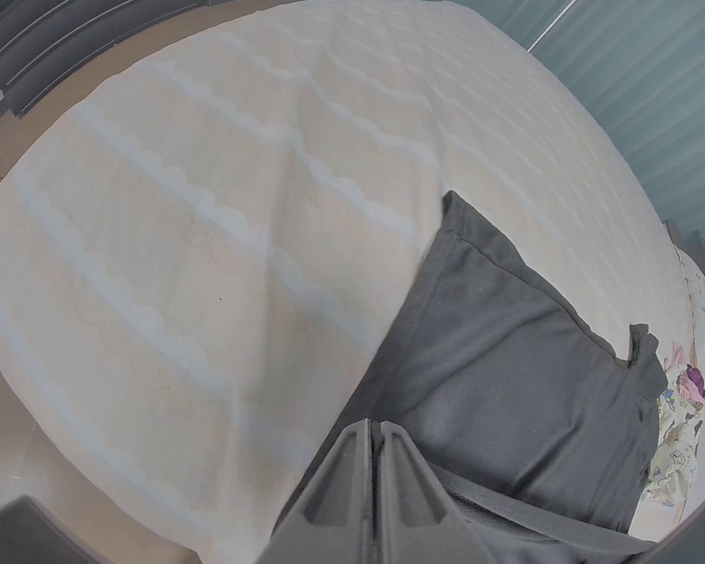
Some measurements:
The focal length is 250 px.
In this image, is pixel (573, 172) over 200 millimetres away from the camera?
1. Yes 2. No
1. Yes
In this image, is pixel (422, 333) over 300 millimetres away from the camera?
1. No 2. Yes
1. No
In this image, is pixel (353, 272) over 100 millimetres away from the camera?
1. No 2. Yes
2. Yes
